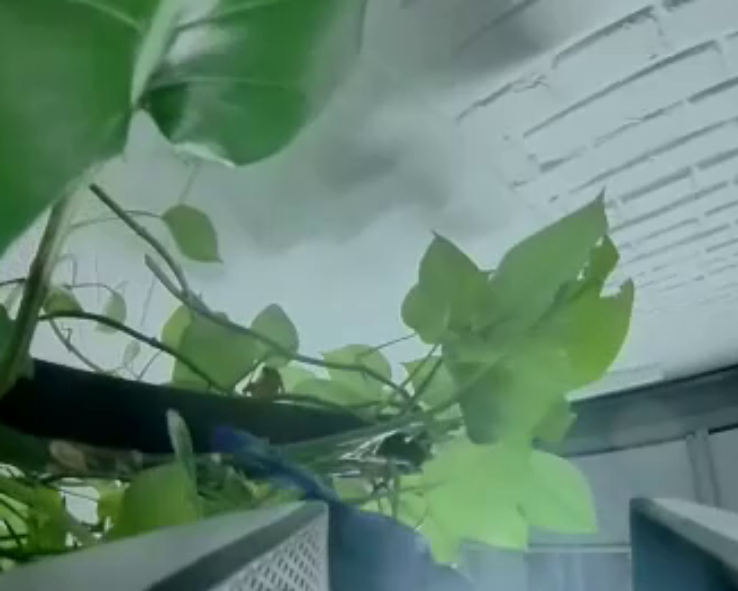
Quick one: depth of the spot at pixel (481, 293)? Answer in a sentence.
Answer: It's roughly 382 mm from the lens.
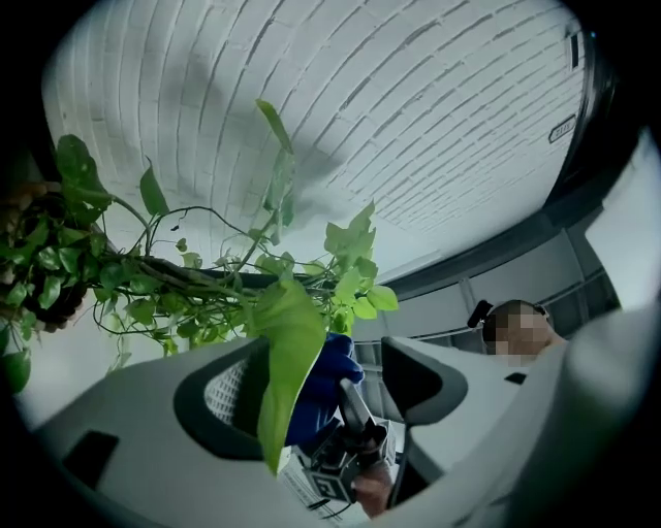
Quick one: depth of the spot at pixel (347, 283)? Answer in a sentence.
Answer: It's roughly 512 mm from the lens.
